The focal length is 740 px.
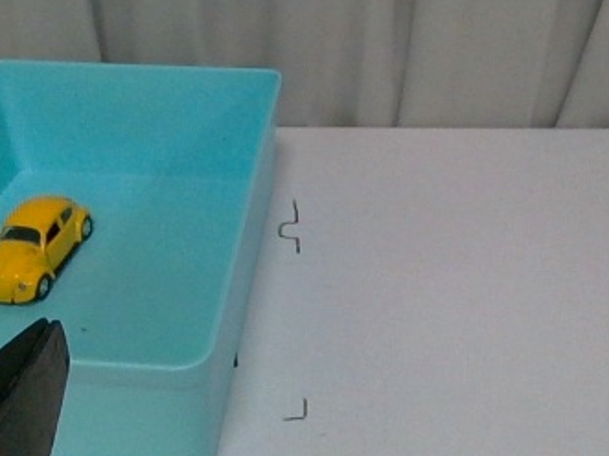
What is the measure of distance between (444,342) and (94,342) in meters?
0.216

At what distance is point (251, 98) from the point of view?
549 millimetres

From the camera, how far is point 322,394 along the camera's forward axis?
0.431 m

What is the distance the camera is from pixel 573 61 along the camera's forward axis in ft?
2.078

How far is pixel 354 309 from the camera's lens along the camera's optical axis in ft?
1.606

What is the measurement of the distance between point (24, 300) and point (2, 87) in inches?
7.50

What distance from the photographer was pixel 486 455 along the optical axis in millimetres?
402

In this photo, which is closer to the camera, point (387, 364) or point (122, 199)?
point (387, 364)

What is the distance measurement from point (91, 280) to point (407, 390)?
0.222 m

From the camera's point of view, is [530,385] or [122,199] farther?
[122,199]

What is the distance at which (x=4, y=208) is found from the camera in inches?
22.34

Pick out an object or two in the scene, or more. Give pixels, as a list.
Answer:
- blue bin (230, 252)

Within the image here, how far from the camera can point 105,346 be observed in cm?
44.9

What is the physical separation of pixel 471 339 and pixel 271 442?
0.486 feet

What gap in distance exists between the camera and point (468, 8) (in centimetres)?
59.1

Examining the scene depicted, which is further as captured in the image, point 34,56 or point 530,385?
point 34,56

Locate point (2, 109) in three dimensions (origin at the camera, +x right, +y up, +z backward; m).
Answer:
(-0.240, 0.094, -0.572)

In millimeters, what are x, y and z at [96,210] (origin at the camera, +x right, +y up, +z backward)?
(-163, 14, -571)
